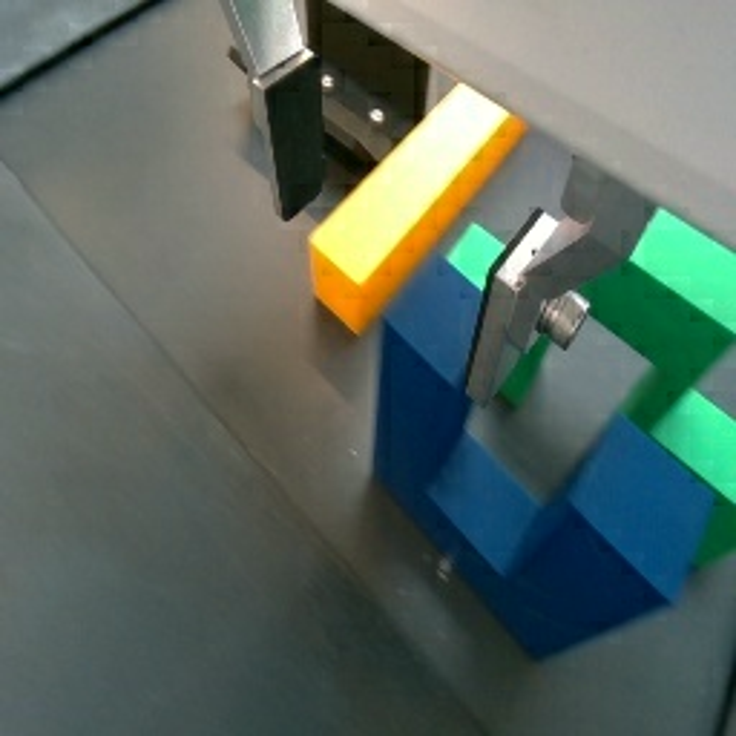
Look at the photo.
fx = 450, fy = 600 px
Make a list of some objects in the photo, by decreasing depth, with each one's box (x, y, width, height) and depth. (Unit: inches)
yellow rectangular block: [310, 83, 216, 251], 9.6 in
green block: [448, 210, 288, 354], 6.2 in
blue U-shaped block: [374, 256, 339, 402], 4.7 in

